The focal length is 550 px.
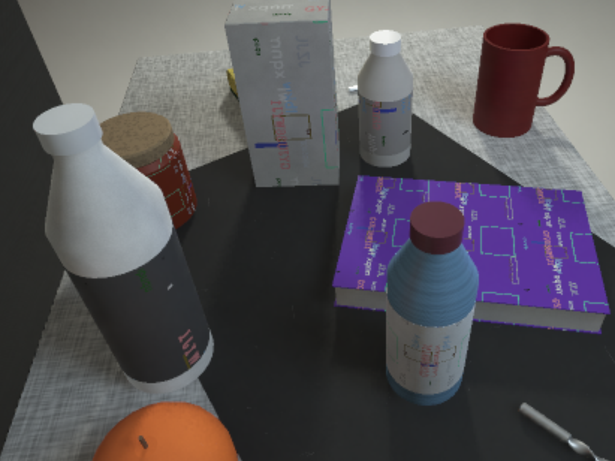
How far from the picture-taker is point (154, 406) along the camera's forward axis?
0.333 m

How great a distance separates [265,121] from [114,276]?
243mm

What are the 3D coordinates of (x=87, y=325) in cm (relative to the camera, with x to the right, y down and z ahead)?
(-17.9, 7.7, 46.9)

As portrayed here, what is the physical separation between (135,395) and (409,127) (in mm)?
356

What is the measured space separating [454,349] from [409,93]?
0.284 metres

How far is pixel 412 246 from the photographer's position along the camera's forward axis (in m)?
0.312

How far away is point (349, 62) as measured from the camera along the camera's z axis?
2.515 ft

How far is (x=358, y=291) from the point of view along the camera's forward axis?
1.438ft

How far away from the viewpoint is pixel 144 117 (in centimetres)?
51.3

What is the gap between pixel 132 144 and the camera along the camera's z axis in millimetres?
482

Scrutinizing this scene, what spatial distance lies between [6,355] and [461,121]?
0.593 m

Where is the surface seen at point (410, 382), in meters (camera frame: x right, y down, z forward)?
(0.070, 0.102, 0.371)

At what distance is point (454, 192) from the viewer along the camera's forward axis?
50.6 centimetres

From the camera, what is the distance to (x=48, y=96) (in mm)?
838

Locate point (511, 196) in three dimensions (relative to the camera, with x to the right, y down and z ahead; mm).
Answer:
(188, -31, 494)

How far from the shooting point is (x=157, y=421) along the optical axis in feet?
1.043

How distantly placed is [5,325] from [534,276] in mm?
586
